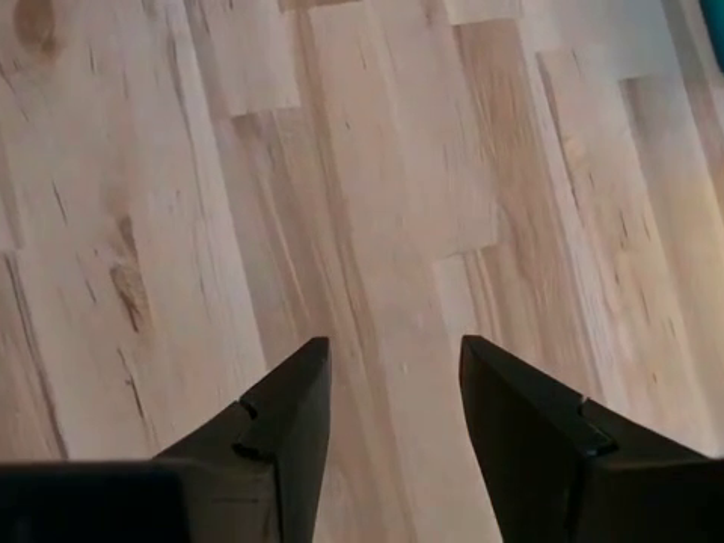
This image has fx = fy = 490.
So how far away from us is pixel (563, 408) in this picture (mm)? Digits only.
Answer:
72
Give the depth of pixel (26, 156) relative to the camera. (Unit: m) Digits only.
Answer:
0.211
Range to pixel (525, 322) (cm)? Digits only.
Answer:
25.1
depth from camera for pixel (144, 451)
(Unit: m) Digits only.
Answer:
0.209
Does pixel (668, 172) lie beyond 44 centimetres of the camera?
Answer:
No
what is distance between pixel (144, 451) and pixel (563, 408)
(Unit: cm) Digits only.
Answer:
19.4
